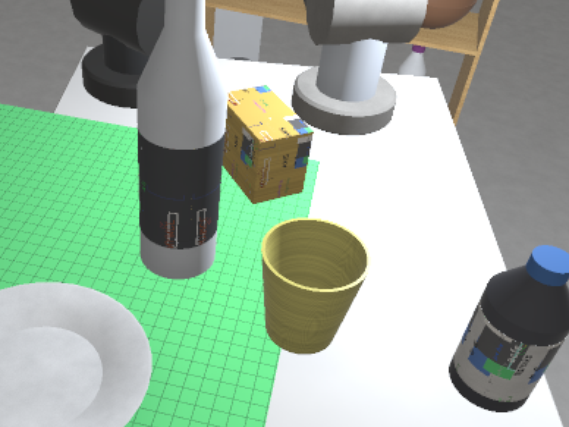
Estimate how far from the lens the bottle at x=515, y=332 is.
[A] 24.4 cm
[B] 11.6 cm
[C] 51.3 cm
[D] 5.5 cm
[C] 51.3 cm
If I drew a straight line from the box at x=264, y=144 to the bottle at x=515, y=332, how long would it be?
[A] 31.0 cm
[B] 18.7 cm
[A] 31.0 cm
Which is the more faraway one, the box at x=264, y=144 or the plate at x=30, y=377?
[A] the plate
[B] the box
[B] the box
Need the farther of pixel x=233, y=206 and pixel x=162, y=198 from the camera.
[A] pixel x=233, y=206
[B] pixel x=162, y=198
[A] pixel x=233, y=206
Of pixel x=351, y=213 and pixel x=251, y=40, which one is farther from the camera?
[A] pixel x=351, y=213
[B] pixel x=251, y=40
[B] pixel x=251, y=40
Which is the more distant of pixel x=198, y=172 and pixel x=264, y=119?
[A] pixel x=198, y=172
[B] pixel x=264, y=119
[B] pixel x=264, y=119
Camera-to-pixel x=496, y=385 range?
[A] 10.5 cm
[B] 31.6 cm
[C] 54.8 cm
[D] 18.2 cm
[C] 54.8 cm
